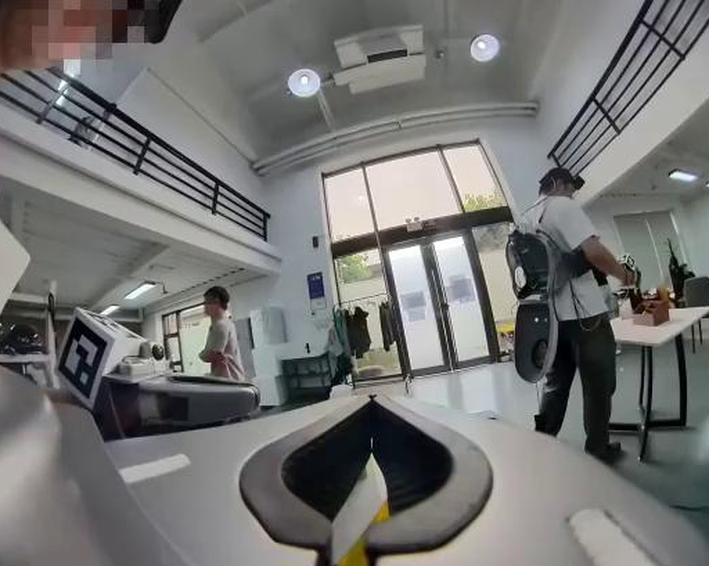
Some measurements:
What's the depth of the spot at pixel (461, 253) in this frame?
3.32 meters
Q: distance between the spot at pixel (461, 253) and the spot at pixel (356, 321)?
2.13 meters
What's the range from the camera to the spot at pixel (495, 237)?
3.19 meters
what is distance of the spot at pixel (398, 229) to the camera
3.63 meters
